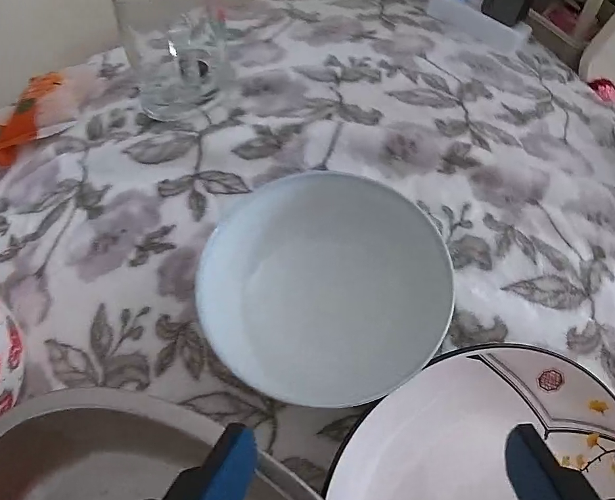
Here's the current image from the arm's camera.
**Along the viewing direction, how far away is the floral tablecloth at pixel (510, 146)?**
roughly 0.283 meters

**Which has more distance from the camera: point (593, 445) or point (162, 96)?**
point (162, 96)

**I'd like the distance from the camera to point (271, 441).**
roughly 0.186 meters

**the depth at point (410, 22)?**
roughly 0.384 meters

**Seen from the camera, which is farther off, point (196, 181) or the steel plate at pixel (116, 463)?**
point (196, 181)

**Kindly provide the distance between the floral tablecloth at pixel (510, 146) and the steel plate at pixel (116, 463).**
roughly 0.330 meters

